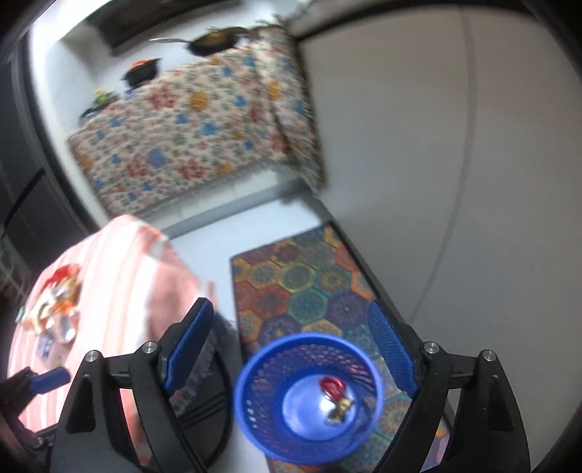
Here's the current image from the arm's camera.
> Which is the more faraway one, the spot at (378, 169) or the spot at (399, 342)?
the spot at (378, 169)
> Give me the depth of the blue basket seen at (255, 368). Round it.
37 centimetres
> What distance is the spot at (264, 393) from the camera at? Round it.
40 centimetres
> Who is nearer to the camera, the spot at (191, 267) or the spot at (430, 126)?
the spot at (430, 126)
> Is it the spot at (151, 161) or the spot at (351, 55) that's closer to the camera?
the spot at (351, 55)
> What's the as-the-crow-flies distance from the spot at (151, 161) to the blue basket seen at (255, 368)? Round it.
93 centimetres
